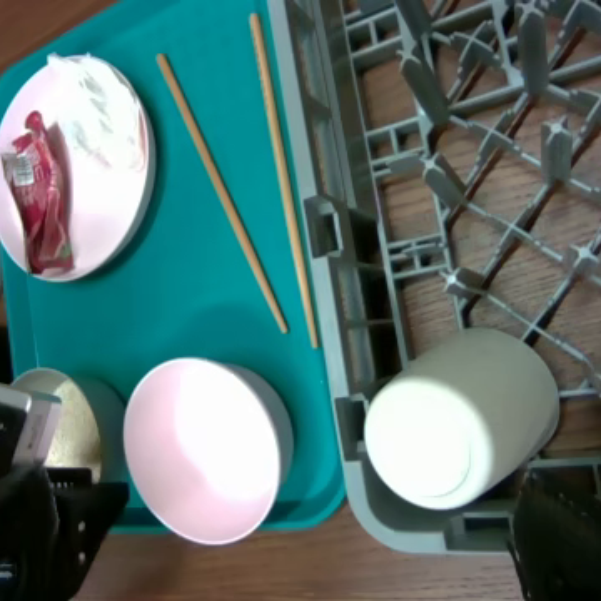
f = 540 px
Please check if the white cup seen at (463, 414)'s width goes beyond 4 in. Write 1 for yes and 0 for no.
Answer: 0
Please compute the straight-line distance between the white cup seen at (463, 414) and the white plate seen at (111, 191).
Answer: 13.4 in
